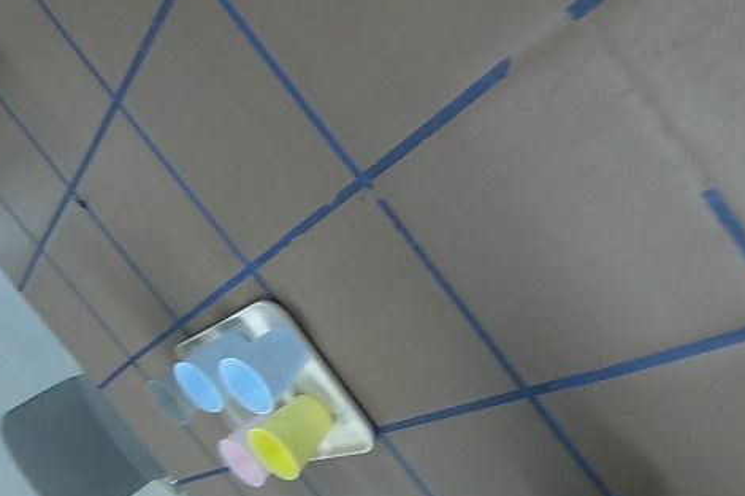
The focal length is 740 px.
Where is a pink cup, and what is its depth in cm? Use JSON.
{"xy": [235, 452], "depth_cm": 93.5}
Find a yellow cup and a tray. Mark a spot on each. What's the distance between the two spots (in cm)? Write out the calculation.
Yellow cup: pixel (295, 430), depth ≈ 85.6 cm
Tray: pixel (352, 436), depth ≈ 88.6 cm
Gap across the image ≈ 6.9 cm
Depth gap = 88.6 - 85.6 = 3.0 cm
Total distance = sqrt(gap across the image^2 + depth gap^2) = sqrt(6.9^2 + 3.0^2) = 7.5 cm
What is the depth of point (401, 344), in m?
0.731
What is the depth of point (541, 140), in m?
0.507
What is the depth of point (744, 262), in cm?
46.1
